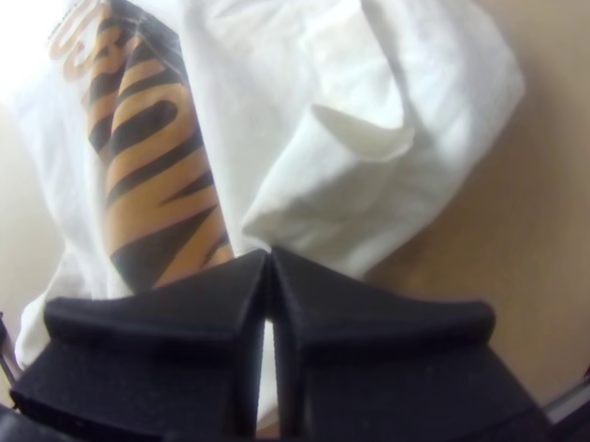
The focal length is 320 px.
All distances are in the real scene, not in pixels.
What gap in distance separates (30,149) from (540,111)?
433mm

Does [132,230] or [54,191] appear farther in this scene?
[54,191]

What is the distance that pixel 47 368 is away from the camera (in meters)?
0.032

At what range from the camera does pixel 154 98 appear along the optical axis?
0.602 ft

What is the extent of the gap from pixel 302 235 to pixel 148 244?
85 mm

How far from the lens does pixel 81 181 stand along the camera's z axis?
0.663 feet

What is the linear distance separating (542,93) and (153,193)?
26.7cm

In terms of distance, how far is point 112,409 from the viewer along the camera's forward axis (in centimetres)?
2.9

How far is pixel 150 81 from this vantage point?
7.40 inches

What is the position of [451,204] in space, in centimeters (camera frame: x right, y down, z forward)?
(9.2, -0.7, 17.3)

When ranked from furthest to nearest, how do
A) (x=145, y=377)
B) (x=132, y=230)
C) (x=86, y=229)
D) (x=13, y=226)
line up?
(x=13, y=226) → (x=86, y=229) → (x=132, y=230) → (x=145, y=377)

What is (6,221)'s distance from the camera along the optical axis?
0.739 feet

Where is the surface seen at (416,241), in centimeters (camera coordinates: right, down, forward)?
(6.9, 1.3, 17.4)

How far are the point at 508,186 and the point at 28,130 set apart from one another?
1.341ft

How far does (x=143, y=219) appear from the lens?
0.158 m

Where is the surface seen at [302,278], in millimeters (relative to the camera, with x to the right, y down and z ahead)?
(2, 13, 73)

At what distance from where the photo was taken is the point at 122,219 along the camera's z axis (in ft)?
0.512

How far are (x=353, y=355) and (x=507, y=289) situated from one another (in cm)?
17.4

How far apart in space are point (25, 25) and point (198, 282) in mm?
481

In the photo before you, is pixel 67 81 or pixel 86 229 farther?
pixel 67 81

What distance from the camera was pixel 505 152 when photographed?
6.65 inches

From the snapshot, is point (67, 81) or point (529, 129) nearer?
point (529, 129)

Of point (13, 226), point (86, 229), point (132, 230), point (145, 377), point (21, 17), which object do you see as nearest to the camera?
point (145, 377)
